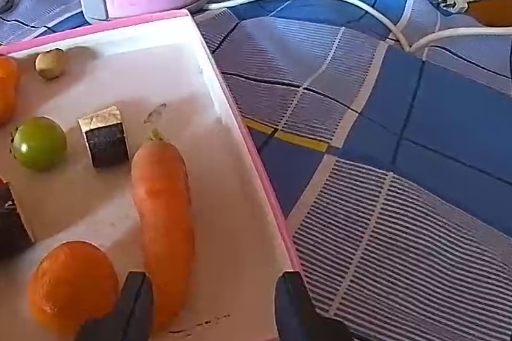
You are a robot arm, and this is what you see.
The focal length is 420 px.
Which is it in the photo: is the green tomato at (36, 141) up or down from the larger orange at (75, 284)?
Up

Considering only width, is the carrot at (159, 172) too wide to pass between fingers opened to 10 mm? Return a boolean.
True

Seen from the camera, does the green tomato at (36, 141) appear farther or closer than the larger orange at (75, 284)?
Farther

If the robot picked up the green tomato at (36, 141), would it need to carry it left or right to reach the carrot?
Right

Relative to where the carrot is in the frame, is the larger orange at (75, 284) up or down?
Down

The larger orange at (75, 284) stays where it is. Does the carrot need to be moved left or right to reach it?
Left

